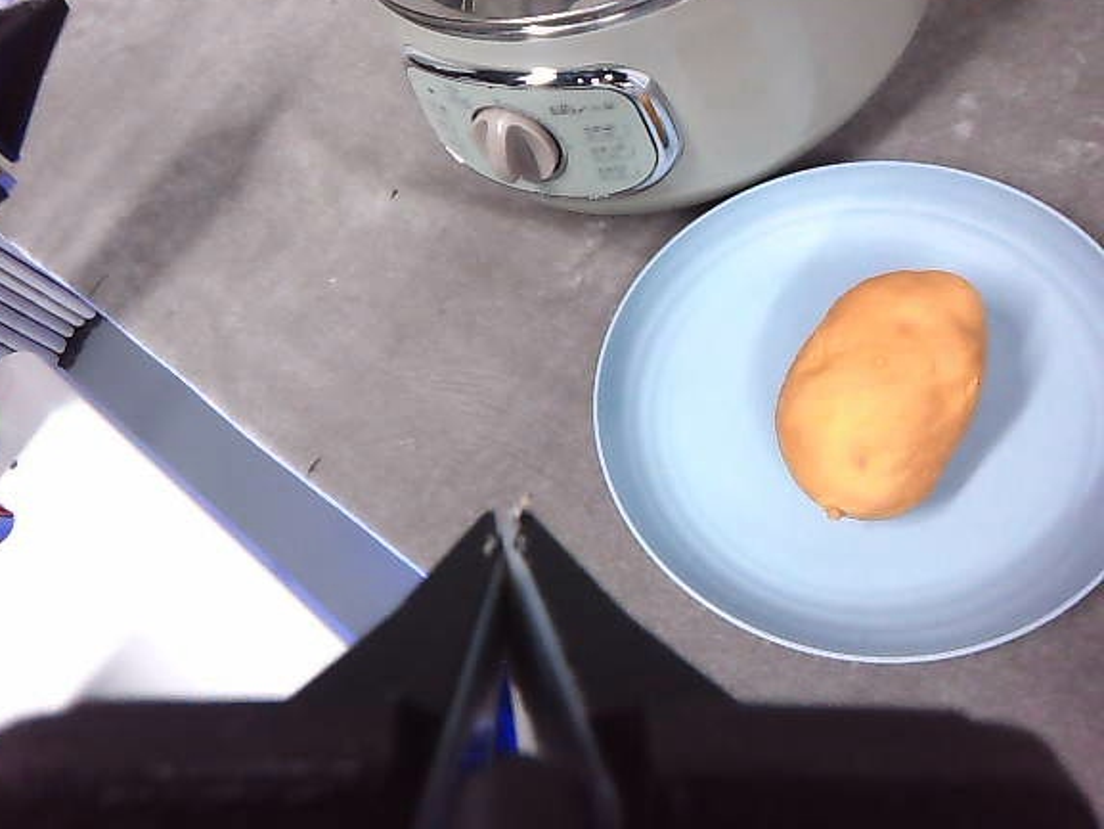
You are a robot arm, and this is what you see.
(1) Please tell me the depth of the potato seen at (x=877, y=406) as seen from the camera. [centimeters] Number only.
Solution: 28.6
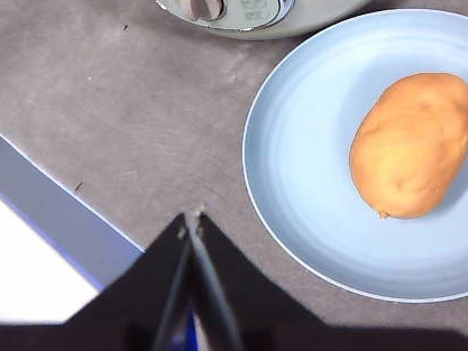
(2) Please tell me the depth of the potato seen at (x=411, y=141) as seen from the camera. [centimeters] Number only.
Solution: 28.7
